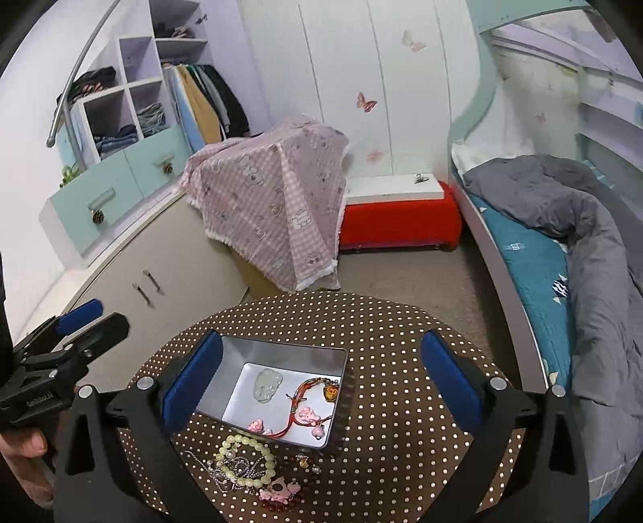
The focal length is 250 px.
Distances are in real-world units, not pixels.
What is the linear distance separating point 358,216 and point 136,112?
1.26 m

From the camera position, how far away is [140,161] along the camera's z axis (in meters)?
0.75

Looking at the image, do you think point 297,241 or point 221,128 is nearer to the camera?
point 297,241

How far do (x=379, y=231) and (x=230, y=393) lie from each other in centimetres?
125.2

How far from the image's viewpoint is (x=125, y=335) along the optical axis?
12.0cm

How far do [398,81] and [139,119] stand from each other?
135.5 cm

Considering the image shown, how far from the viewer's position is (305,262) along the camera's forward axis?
968mm

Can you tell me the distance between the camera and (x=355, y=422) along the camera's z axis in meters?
0.21

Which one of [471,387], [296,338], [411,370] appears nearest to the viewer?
[471,387]

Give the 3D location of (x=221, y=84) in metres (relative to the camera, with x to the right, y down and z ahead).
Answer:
(-0.568, -1.014, 1.065)

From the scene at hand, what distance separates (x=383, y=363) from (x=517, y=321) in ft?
2.11

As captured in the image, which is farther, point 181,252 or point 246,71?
point 246,71

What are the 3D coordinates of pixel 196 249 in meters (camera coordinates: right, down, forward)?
(-0.545, -0.056, 0.996)

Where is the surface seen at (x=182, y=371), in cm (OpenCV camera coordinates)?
(-5.0, 3.9, 7.3)

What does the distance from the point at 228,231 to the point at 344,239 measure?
0.68 metres

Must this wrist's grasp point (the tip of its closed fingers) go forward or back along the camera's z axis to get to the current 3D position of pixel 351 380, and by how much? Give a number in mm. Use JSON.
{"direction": "forward", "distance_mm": 111}

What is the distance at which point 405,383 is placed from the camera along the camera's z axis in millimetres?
229

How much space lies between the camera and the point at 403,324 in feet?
0.94

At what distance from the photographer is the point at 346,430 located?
0.661ft

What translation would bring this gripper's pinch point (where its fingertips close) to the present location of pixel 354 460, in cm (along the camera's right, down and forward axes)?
(3.1, 14.9, 4.7)

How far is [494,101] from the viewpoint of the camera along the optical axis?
38.21 inches

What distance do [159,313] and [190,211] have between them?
1.470 feet

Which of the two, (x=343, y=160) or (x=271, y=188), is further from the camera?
(x=343, y=160)

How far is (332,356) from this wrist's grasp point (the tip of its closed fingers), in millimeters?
107

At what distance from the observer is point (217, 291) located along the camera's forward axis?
113.0 cm

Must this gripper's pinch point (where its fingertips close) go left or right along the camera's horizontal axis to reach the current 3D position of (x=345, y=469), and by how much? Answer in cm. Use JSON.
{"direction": "right", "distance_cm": 2.2}

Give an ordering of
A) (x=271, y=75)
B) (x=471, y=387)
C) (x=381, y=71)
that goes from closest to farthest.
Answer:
1. (x=471, y=387)
2. (x=381, y=71)
3. (x=271, y=75)
